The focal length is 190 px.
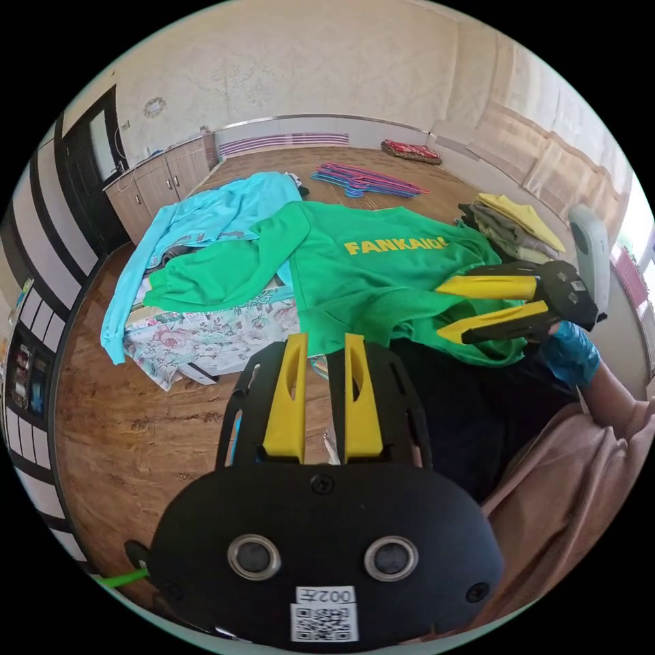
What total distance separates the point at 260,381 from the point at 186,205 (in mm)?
938

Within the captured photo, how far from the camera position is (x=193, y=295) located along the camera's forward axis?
358mm

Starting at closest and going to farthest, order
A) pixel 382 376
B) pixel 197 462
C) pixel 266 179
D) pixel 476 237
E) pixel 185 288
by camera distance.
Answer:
pixel 382 376, pixel 185 288, pixel 476 237, pixel 266 179, pixel 197 462

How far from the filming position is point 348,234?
48.2 centimetres

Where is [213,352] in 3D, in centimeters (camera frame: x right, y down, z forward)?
(-36.4, 5.7, 52.4)

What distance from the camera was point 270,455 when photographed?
6.0 centimetres

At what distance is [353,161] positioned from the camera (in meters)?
1.13

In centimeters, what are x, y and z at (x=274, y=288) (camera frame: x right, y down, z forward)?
(-12.2, -9.7, 39.3)

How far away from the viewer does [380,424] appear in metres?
0.07

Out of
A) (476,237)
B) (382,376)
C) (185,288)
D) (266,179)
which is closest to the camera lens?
(382,376)

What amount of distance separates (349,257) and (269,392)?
40.8cm

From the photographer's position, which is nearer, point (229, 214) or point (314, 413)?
point (229, 214)

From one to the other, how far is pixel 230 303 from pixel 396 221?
54.4 centimetres

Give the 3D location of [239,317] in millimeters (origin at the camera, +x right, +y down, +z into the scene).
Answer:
(-221, -39, 430)

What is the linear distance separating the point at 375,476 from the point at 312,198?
2.722 feet

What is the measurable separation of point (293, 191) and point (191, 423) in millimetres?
1123

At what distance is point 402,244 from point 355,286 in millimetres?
245

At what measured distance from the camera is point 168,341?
41.9 cm

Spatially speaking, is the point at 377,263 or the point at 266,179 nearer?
the point at 377,263

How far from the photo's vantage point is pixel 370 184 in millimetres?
667

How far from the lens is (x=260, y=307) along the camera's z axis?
0.42 meters

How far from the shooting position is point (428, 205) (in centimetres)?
71.9
